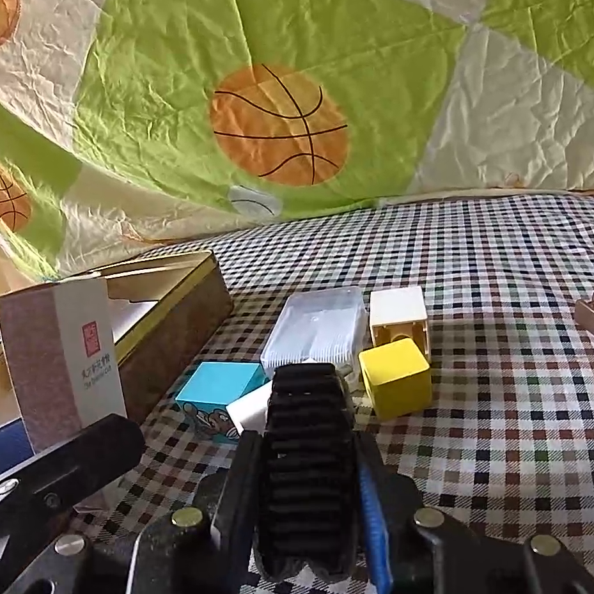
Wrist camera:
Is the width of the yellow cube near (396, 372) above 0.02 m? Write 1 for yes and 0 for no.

1

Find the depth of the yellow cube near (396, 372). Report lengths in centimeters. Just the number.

18.0

